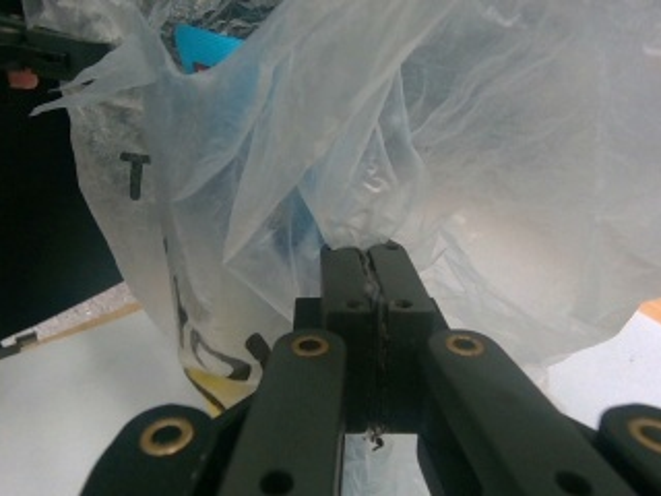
[request] I'd like the distance from the camera to the surface at [129, 373].
[reply] About 0.372 m.
[request] Can you tell how far the surface at [87, 364] is from the camera?
[reply] About 0.383 m.
[request] How far is the surface at [589, 447] from where the picture was taken?
[reply] About 0.051 m.
[request] Distance of the surface at [461, 445] from the lens?
[reply] About 0.058 m.
[request] Say the depth of the surface at [46, 168].
[reply] About 1.023 m.
[request] I'm wondering how far the surface at [81, 224] is from the surface at [461, 445].
[reply] About 1.246 m.
